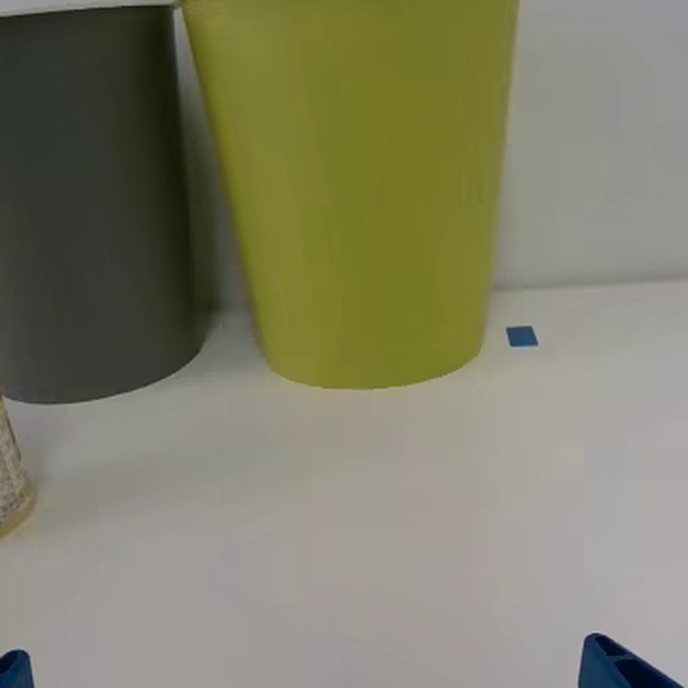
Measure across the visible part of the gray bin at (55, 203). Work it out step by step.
Real span: about 22.7 cm
Opposite edges: (10, 17), (58, 402)
Span in the image = sqrt((58 - 10)^2 + (402 - 17)^2) = 388 px
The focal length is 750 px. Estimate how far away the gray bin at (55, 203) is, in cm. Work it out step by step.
Depth = focal length * real span / span in the image = 750 * 22.7 / 388 = 43.9 cm
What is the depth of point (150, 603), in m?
0.31
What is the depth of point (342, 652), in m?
0.28
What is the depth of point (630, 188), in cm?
57.0
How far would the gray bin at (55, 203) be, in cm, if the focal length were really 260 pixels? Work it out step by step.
Depth = focal length * real span / span in the image = 260 * 22.7 / 388 = 15.2 cm
